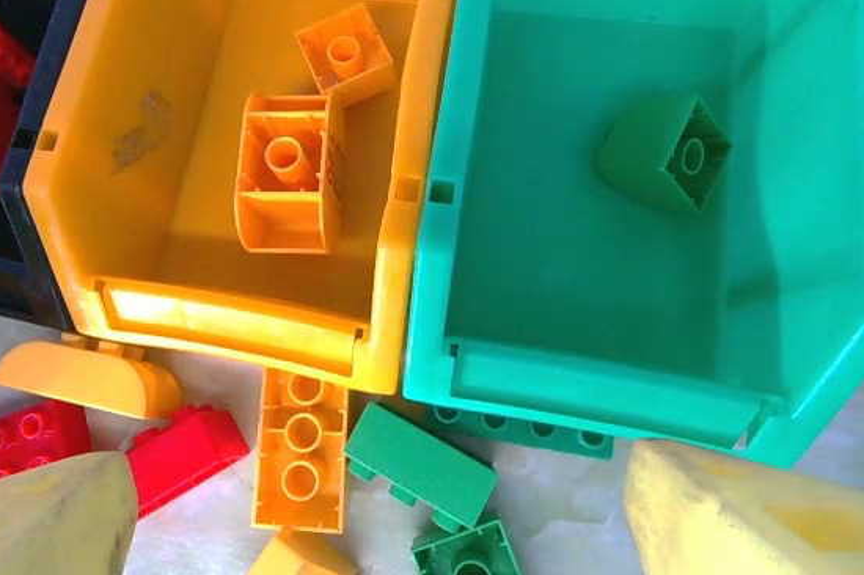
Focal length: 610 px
the green brick seen at (428, 470) physical width = 0.024 meters
farther item, the green brick seen at (428, 470) vs the green container seen at (577, 305) = the green container
max dimension of the green brick seen at (428, 470) = 0.047 meters
real distance the green container seen at (577, 305) to the green brick seen at (428, 470) = 0.085 meters
